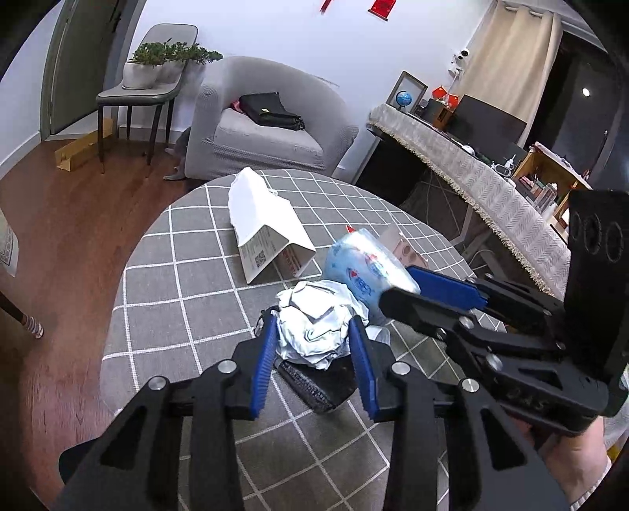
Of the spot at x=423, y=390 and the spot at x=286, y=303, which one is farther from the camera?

The spot at x=286, y=303.

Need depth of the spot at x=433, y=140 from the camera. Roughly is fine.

99 centimeters.

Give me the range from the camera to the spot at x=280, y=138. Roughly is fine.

92 centimeters.

